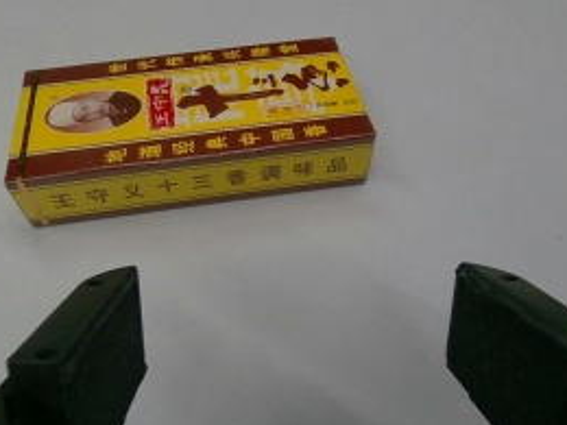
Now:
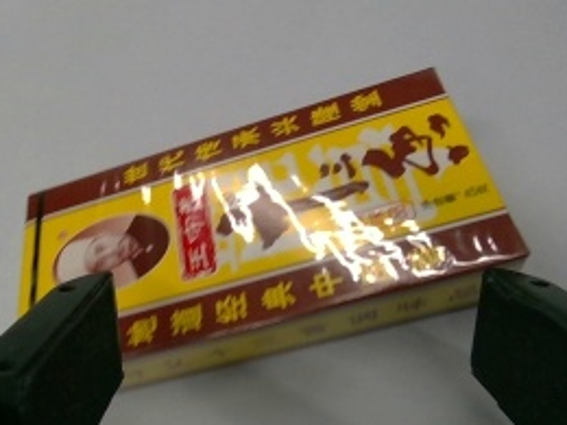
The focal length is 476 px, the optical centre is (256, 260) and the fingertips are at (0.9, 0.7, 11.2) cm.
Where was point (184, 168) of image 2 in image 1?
[156, 69]
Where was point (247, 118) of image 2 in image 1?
[203, 47]
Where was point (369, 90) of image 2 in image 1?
[291, 43]
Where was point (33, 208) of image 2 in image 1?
[30, 79]
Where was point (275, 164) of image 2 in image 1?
[222, 74]
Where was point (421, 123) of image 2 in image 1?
[322, 64]
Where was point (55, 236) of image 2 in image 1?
[48, 97]
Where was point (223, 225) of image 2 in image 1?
[182, 103]
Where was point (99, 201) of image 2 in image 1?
[86, 81]
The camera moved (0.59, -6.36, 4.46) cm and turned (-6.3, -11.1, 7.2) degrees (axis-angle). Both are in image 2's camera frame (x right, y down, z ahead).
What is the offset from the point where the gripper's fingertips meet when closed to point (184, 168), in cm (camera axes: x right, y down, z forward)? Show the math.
In image 1: (156, 69)
Lens distortion: small
Corrected for the turn = (156, 69) rotated by (6.3, 11.1, -7.2) degrees = (220, 20)
Parallax in y = 20 - 168 = -148 px
Pixels from centre = 20 - 260 = -240 px
Depth = (focal length * move down - pixels from centre * move ahead) / parallax = (476 * (-6.36) - (-240) * 4.46) / (-148) = (-3027.36 - (-1070.4)) / (-148) = -1956.96 / (-148) = 13.2 cm
Right of the camera = (x - centre x) * depth / focal length = (184 - 256) * 13.2 / 476 = -2.0 cm
Down from the camera = (y - centre y) * depth / focal length = (168 - 260) * 13.2 / 476 = -2.6 cm
Offset = (right, down, depth) - fingertips = (-2.0, -2.6, 13.2) - (0.9, 0.7, 11.2) = (-2.9, -3.3, 2.0) cm
Between the fingers? no
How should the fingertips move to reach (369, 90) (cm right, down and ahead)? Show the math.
In image 1: (291, 43)
Lens distortion: small
Corrected for the turn = (291, 43) rotated by (6.3, 11.1, -7.2) degrees = (357, -41)
Parallax in y = -41 - 90 = -131 px
Pixels from centre = -41 - 260 = -301 px
Depth = (focal length * move down - pixels from centre * move ahead) / parallax = (476 * (-6.36) - (-301) * 4.46) / (-131) = (-3027.36 - (-1342.46)) / (-131) = -1684.9 / (-131) = 12.9 cm
Right of the camera = (x - centre x) * depth / focal length = (369 - 256) * 12.9 / 476 = 3.1 cm
Down from the camera = (y - centre y) * depth / focal length = (90 - 260) * 12.9 / 476 = -4.6 cm
Offset = (right, down, depth) - fingertips = (3.1, -4.6, 12.9) - (0.9, 0.7, 11.2) = (2.2, -5.3, 1.7) cm
Between the fingers? no
